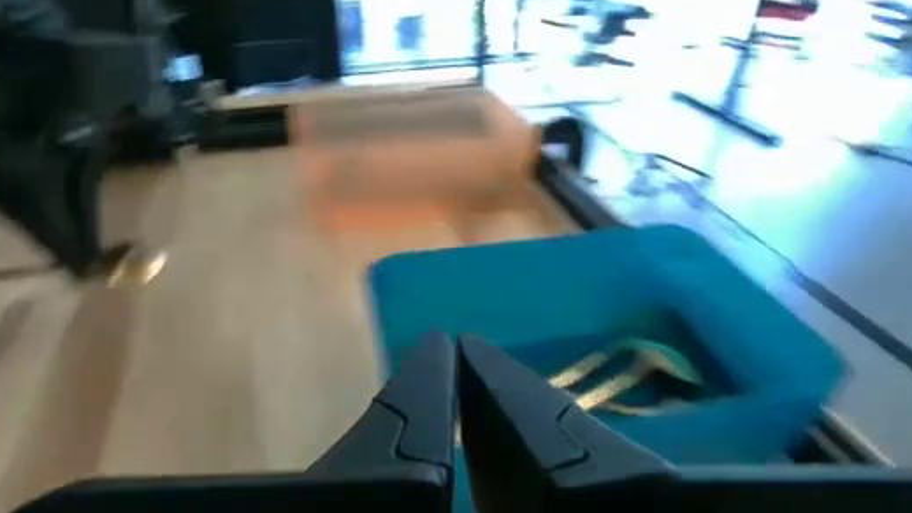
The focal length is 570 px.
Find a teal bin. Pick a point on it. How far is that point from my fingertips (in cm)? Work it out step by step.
Where the fingertips would meet: at (466, 352), depth ≈ 10.9 cm
Teal bin: at (559, 296), depth ≈ 32.1 cm
Ahead = object depth − fingertip depth = 32.1 − 10.9 = 21.2 cm
Right of the fingertips ≈ 7.3 cm
Down from the fingertips ≈ 0.4 cm
Total distance = √(ahead² + right² + down²) = √(21.2² + 7.3² + 0.4²) = 22.4 cm
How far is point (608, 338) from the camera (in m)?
0.34
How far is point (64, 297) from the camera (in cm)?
37.8
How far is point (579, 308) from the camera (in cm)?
32.7
